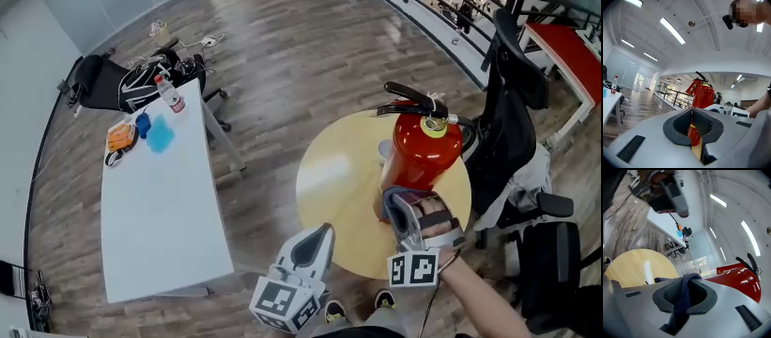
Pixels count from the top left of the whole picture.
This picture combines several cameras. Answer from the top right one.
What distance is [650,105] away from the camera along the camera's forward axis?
206.0 centimetres

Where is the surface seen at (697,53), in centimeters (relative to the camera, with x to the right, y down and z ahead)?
(65.2, -189.0, 274.4)

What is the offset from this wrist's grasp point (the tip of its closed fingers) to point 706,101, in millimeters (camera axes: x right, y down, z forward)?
(89, 47, 145)

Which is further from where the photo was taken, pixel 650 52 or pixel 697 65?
pixel 650 52

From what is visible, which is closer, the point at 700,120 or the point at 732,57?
the point at 700,120

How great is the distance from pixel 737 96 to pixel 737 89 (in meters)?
0.655

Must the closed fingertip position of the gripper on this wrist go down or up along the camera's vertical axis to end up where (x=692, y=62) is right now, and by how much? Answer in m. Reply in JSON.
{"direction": "up", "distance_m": 1.313}

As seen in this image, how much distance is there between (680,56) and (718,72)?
10.195 feet

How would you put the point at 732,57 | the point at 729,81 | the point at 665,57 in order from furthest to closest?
the point at 665,57
the point at 729,81
the point at 732,57

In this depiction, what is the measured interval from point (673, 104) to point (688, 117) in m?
3.217

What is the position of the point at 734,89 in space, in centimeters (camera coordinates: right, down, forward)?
(445.3, 51.6, 345.1)

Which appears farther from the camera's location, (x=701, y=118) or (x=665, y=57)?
(x=665, y=57)

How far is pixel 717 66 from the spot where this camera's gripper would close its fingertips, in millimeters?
2358

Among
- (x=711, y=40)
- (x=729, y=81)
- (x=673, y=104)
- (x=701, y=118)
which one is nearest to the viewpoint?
(x=701, y=118)

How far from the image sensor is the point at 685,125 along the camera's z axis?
80 mm

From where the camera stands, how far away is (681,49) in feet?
9.797

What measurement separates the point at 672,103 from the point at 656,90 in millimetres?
2868

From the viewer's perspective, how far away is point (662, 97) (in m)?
3.990

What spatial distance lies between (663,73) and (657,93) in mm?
2091

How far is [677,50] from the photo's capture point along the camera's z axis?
10.579 ft

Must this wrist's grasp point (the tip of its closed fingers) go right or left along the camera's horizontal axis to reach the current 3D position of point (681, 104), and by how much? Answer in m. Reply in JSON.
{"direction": "left", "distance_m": 0.332}

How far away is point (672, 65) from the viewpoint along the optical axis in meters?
4.123

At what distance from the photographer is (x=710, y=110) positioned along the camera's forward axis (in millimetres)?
194

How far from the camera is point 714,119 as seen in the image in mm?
53

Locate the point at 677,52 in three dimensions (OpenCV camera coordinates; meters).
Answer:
(-0.763, -2.356, 3.377)

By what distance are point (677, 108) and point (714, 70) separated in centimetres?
269.6

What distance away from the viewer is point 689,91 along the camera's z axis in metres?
0.324
